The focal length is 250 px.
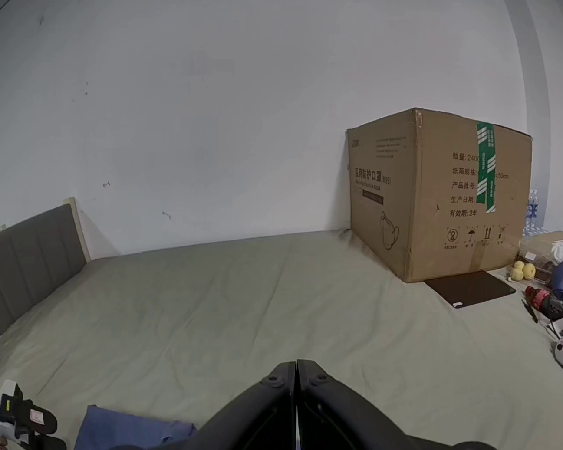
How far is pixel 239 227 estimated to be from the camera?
1.19 m

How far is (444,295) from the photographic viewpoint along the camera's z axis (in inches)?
21.70

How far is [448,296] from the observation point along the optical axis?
0.55 metres

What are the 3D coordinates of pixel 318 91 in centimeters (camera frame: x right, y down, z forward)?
(15.7, -61.8, 103.5)

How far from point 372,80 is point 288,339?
3.790 feet

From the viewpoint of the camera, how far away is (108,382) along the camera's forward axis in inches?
14.03

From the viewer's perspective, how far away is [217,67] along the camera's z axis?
0.99 meters

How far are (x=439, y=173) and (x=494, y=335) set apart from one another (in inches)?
16.99

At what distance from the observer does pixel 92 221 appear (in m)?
1.15

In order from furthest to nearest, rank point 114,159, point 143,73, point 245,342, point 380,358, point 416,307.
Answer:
point 114,159, point 143,73, point 416,307, point 245,342, point 380,358

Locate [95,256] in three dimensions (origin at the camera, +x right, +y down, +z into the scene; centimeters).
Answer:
(-110.2, 14.5, 119.5)

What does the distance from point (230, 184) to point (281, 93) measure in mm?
483

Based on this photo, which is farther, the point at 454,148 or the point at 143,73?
the point at 143,73

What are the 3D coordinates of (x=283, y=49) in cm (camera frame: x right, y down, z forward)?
(-0.8, -81.8, 97.1)

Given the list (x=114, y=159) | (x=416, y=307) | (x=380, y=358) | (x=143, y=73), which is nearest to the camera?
(x=380, y=358)

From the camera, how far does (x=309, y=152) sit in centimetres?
111.4

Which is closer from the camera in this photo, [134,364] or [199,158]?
[134,364]

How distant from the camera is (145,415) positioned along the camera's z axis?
0.29 metres

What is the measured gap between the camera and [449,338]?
0.40 meters

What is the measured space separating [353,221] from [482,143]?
69.6 centimetres

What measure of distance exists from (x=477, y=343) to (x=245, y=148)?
1105 mm

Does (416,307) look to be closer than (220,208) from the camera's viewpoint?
Yes

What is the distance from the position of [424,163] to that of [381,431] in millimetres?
652
